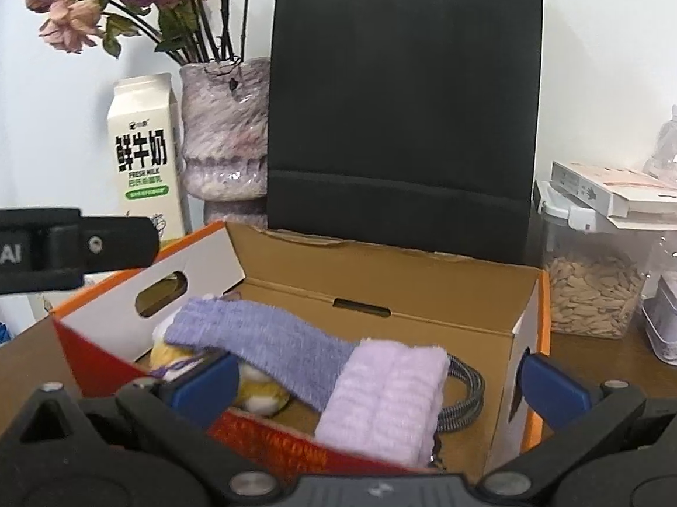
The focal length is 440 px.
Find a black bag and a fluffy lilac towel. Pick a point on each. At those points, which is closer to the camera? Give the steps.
Black bag: at (405, 74), depth ≈ 34.5 cm
Fluffy lilac towel: at (385, 403), depth ≈ 21.1 cm
Depths: 21.1 < 34.5
Closer: fluffy lilac towel
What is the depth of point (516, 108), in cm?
31.6
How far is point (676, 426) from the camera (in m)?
0.064
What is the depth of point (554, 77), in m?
0.403
